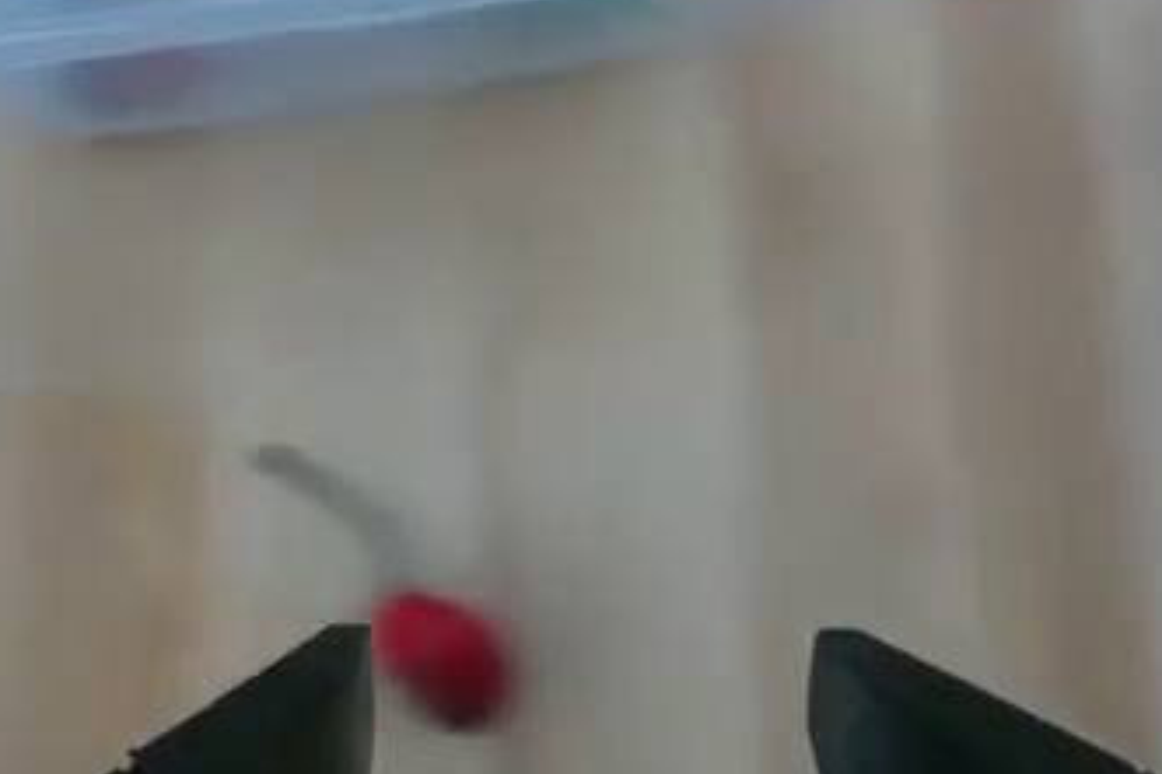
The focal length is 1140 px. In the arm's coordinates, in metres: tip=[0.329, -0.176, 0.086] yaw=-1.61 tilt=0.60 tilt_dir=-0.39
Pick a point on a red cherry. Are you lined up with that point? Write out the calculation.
Red cherry: pixel (439, 653)
Where the gripper would land if lowered straight down: (466, 691)
Offset right in the picture ~ -0.004 m
Offset up in the picture ~ 0.006 m
Picture right, in the arm's axes = (cos(yaw), sin(yaw)) = (cos(-1.61), sin(-1.61)) = (-0.039, -0.999)
Picture up, in the arm's axes = (-sin(yaw), cos(yaw)) = (0.999, -0.039)
Move = offset right * picture right + offset up * picture up = -0.004 * (-0.039, -0.999) + 0.006 * (0.999, -0.039) = (0.006, 0.004) m
Target = tip + move = (0.329, -0.176) + (0.006, 0.004) = (0.335, -0.172) m
Distance to move = sqrt(0.006**2 + 0.004**2) = 0.007 m
Lined up (within 0.02 m)? 0.007 < 0.02, so yes
